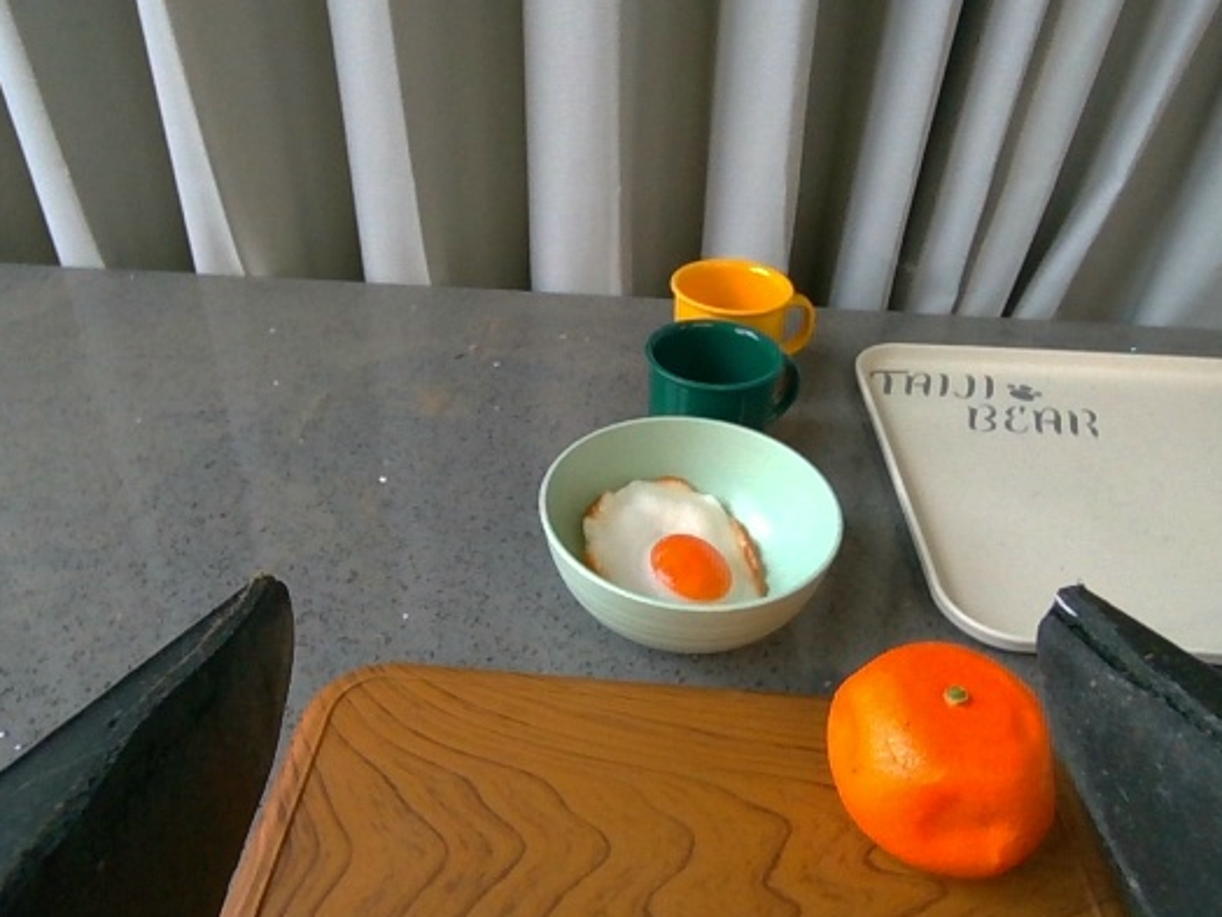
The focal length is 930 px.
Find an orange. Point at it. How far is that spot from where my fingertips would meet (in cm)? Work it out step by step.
Where the fingertips would meet: pixel (655, 611), depth ≈ 10.2 cm
Orange: pixel (943, 759), depth ≈ 28.3 cm
Ahead = object depth − fingertip depth = 28.3 − 10.2 = 18.1 cm
Right of the fingertips ≈ 10.4 cm
Down from the fingertips ≈ 8.4 cm
Straight-line distance = √(ahead² + right² + down²) = √(18.1² + 10.4² + 8.4²) = 22.5 cm
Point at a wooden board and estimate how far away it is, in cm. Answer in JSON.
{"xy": [600, 808], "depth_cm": 32.5}
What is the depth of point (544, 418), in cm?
55.7
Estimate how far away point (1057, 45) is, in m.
0.565
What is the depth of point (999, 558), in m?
0.456
